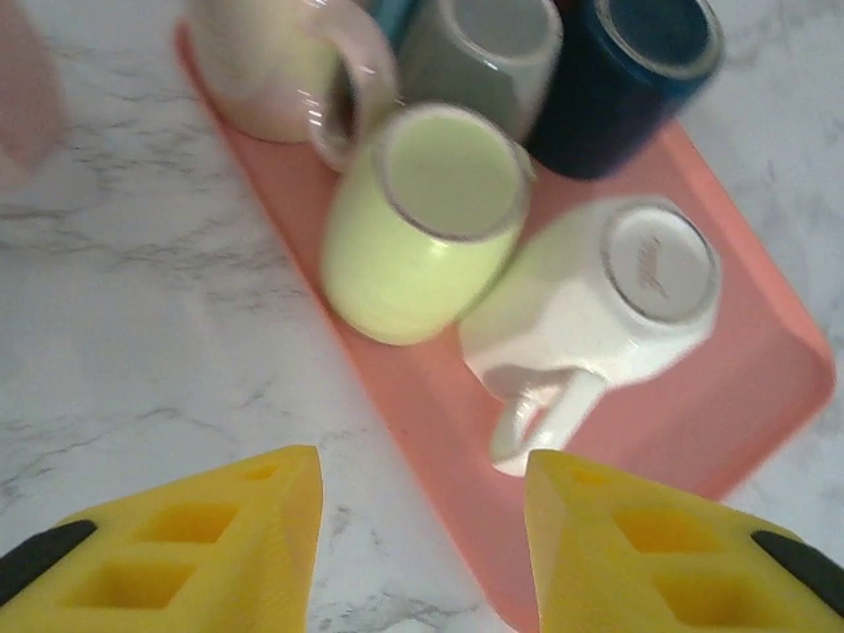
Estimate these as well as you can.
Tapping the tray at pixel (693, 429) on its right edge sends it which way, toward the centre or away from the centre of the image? toward the centre
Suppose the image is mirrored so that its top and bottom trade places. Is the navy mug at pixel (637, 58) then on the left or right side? right
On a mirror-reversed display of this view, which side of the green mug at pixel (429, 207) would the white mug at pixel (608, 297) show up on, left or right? left
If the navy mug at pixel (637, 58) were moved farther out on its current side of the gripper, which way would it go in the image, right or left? right
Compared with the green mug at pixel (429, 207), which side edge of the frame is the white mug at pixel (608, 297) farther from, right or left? left
